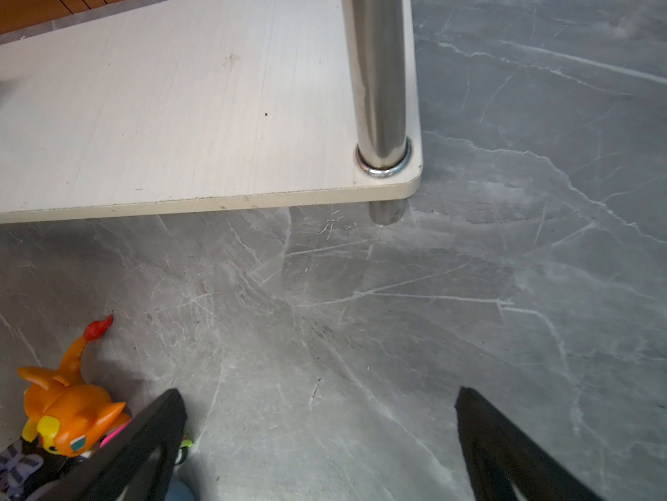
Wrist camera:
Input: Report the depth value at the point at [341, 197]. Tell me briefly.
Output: I'd say 6.4 inches.
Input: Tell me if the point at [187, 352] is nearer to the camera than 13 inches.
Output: Yes
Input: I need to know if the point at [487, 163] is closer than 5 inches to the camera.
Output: No
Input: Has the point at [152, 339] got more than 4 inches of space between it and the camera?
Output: Yes
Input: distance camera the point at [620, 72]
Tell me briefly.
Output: Around 8.5 inches.
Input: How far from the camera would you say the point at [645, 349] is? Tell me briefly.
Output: That's 6.5 inches.
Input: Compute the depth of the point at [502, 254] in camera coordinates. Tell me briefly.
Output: 7.6 inches from the camera.
